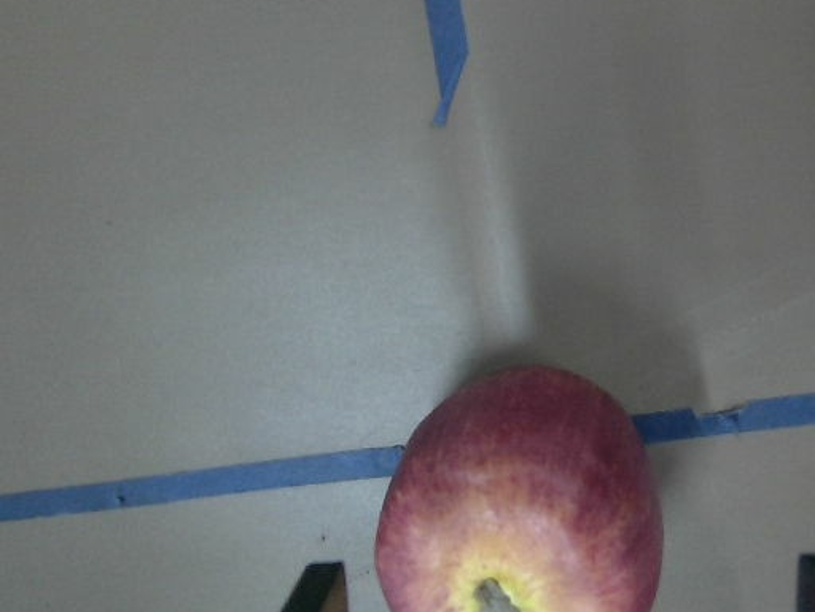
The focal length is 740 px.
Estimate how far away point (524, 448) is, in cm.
17.4
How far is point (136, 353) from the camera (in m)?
0.236
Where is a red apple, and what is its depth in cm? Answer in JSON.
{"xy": [518, 545], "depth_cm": 16.8}
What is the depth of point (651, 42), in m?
0.201
